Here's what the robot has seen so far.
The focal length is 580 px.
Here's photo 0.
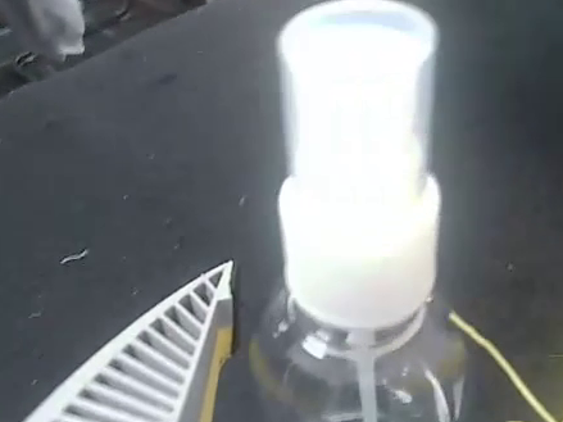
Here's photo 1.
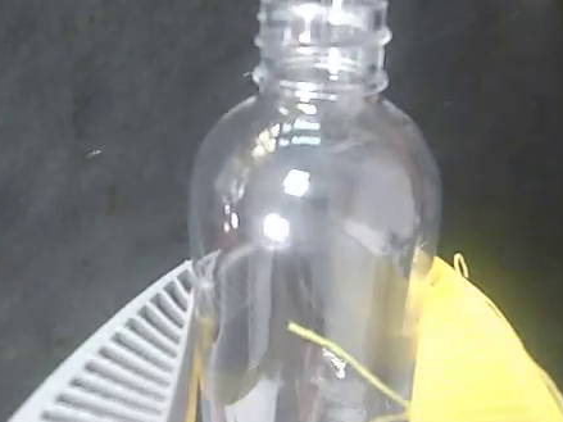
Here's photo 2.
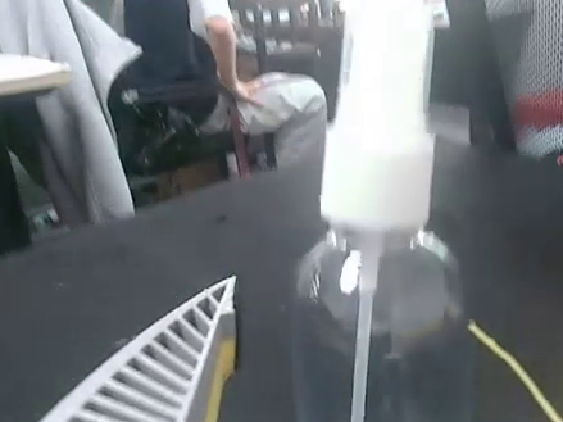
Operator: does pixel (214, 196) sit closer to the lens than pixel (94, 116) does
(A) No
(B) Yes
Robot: (B)
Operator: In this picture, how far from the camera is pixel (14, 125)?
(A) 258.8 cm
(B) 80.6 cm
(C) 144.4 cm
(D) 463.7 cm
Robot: (C)
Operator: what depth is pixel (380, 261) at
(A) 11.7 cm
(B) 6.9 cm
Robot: (A)
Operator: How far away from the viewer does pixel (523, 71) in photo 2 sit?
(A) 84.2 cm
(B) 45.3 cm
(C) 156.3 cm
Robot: (B)
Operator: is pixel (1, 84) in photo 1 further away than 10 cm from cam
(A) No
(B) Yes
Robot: (B)
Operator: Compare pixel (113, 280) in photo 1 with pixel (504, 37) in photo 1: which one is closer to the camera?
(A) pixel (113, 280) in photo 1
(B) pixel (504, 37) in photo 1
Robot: (B)
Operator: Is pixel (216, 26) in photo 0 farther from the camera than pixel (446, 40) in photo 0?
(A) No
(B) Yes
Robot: (B)
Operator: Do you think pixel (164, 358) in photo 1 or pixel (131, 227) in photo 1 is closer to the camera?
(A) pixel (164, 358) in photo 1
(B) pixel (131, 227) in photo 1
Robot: (A)
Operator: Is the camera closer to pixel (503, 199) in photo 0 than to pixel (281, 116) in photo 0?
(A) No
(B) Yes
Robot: (B)
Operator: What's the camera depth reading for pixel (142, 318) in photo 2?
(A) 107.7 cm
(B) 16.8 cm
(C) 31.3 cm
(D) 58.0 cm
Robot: (C)
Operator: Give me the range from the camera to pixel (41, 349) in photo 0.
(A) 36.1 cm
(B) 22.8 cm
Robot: (B)
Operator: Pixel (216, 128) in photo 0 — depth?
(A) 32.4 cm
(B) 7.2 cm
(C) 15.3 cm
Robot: (A)
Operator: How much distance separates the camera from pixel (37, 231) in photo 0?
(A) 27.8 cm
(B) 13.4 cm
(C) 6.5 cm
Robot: (A)
